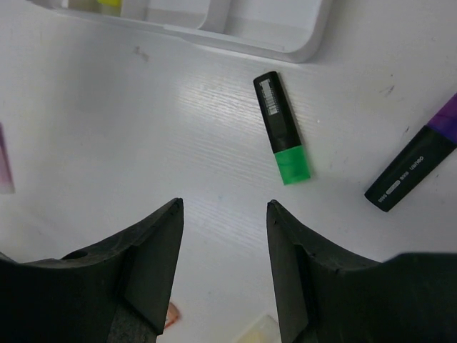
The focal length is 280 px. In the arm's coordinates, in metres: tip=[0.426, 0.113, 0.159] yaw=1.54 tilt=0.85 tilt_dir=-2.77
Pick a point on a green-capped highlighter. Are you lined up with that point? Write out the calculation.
Green-capped highlighter: at (276, 113)
Where the gripper would land if lowered vertically: (283, 176)
Error right in the image ≈ -0.006 m
Error up in the image ≈ 0.058 m
Image right, in the arm's axes = (cos(yaw), sin(yaw)) = (cos(1.54), sin(1.54)) = (0.031, 1.000)
Image up, in the arm's axes = (-sin(yaw), cos(yaw)) = (-1.000, 0.031)
Move = error right · image right + error up · image up = -0.006 · (0.031, 1.000) + 0.058 · (-1.000, 0.031) = (-0.058, -0.004) m
New position = tip + move = (0.426, 0.113) + (-0.058, -0.004) = (0.368, 0.109) m
Length of the move = √((-0.058)² + (-0.004)²) = 0.058 m
Lined up (within 0.02 m)? 0.058 ≥ 0.02, so no
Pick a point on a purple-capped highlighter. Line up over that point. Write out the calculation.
Purple-capped highlighter: at (435, 141)
Where the gripper would land if lowered vertically: (283, 176)
Error right in the image ≈ 0.118 m
Error up in the image ≈ 0.034 m
Image right, in the arm's axes = (cos(yaw), sin(yaw)) = (cos(1.54), sin(1.54)) = (0.031, 1.000)
Image up, in the arm's axes = (-sin(yaw), cos(yaw)) = (-1.000, 0.031)
Move = error right · image right + error up · image up = 0.118 · (0.031, 1.000) + 0.034 · (-1.000, 0.031) = (-0.030, 0.119) m
New position = tip + move = (0.426, 0.113) + (-0.030, 0.119) = (0.396, 0.232) m
Length of the move = √((-0.030)² + 0.119²) = 0.123 m
Lined up before moving (within 0.02 m)? 0.123 ≥ 0.02, so no
